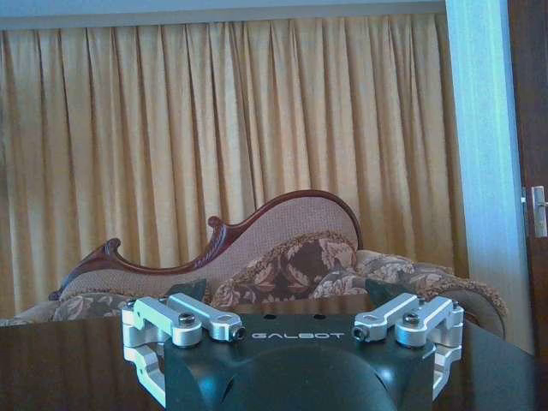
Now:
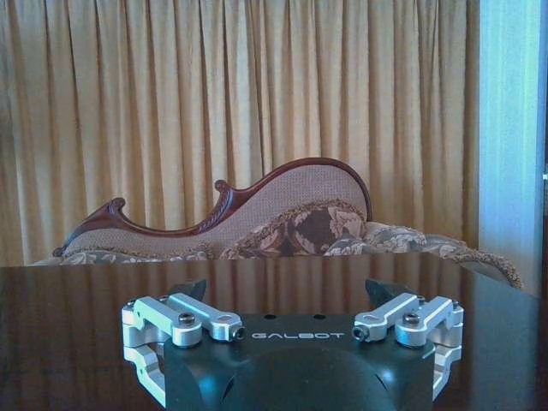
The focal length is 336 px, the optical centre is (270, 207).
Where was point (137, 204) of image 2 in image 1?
[132, 243]
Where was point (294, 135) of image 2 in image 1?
[284, 167]
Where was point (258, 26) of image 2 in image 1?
[243, 66]
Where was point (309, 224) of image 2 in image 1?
[301, 257]
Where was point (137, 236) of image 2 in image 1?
[133, 276]
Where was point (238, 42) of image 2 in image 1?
[225, 82]
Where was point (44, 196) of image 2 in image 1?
[38, 239]
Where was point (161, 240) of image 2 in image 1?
[157, 278]
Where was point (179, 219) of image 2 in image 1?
[174, 257]
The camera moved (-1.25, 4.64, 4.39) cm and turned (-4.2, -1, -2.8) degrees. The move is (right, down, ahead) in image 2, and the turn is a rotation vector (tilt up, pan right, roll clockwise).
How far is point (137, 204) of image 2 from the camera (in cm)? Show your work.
Same point in image 1: (132, 243)
Lens distortion: small
With the camera's turn undone = (132, 243) rotated by (4.2, 1, 2.8) degrees = (138, 212)
Parallax in y = 212 - 204 = 8 px, too small to triangulate
Estimated depth ≈ 231.8 cm
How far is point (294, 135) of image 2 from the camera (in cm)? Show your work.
Same point in image 1: (284, 167)
Lens distortion: small
With the camera's turn undone = (284, 167) rotated by (4.2, 1, 2.8) degrees = (293, 143)
Parallax in y = 143 - 135 = 8 px, too small to triangulate
Estimated depth ≈ 237.8 cm
